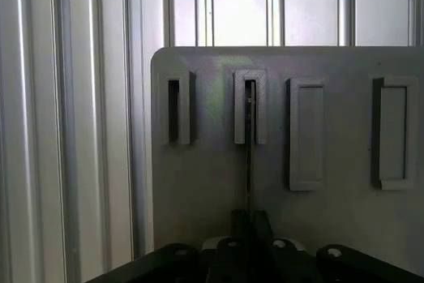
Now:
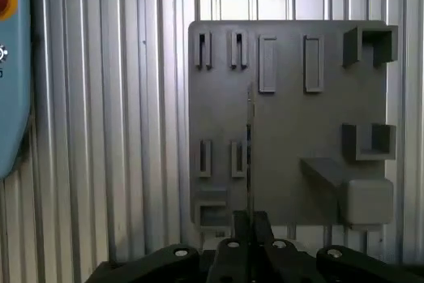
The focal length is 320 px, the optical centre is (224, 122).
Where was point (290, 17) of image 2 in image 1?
[344, 37]
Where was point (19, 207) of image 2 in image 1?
out of view
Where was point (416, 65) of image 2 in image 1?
out of view
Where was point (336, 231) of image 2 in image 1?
out of view
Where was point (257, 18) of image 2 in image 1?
[282, 39]
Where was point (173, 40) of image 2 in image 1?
[123, 82]
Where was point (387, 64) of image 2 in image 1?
out of view
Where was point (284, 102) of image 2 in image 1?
[334, 204]
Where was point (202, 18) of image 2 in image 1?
[178, 41]
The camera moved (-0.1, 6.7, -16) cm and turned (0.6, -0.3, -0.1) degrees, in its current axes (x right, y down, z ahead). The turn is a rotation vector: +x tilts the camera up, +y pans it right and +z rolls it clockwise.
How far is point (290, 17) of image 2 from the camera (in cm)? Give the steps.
In image 1: (344, 37)
Lens distortion: small
Corrected for the turn = (344, 37) rotated by (-0.6, 0.3, 0.1) degrees = (346, 41)
Disparity in x = 346 - 290 = 56 px
Pixels from centre = 346 - 224 = 122 px
Depth = (focal length * move right - pixels from centre * move ahead) / disparity = (320 * (-0.1) - 122 * (-16)) / 56 = (-32 - (-1952)) / 56 = 1920 / 56 = 34.3 cm
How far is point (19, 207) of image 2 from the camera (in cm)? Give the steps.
In image 1: out of view, so can't triangulate
Depth by eye ~ 34.7 cm
